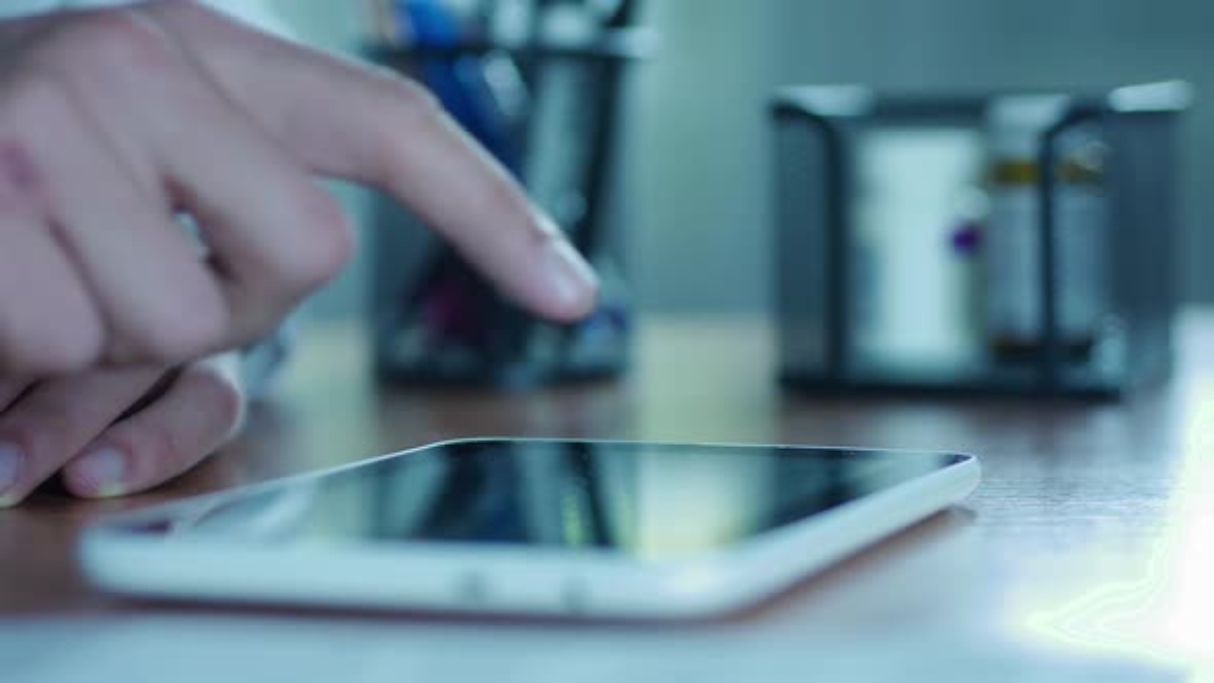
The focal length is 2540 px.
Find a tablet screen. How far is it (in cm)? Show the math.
Pixel: (560, 496)
Edge pixels: (140, 527), (961, 459)
Size in pixels = √((961 - 140)² + (527 - 459)²) = 824 px
Actual size ≈ 16.7 cm
Depth = focal length · actual size / size in pixels = 2540 · 16.7 / 824 = 51.5 cm
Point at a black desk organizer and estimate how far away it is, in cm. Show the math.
Pixel: (834, 243)
Edge pixels: (776, 239), (1171, 247)
Size in pixels = √((1171 - 776)² + (247 - 239)²) = 395 px
Actual size ≈ 14.4 cm
Depth = focal length · actual size / size in pixels = 2540 · 14.4 / 395 = 92.6 cm
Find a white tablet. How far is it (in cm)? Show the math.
Pixel: (531, 525)
Edge pixels: (81, 556), (976, 482)
Size in pixels = √((976 - 81)² + (556 - 482)²) = 898 px
Actual size ≈ 16.8 cm
Depth = focal length · actual size / size in pixels = 2540 · 16.8 / 898 = 47.5 cm
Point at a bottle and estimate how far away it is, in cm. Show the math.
Pixel: (1025, 231)
Edge pixels: (1038, 354), (1040, 95)
Size in pixels = √((1040 - 1038)² + (354 - 95)²) = 259 px
Actual size ≈ 8.9 cm
Depth = focal length · actual size / size in pixels = 2540 · 8.9 / 259 = 87.3 cm
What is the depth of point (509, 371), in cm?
93.3
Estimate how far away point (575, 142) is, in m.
0.950
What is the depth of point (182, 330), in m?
0.512
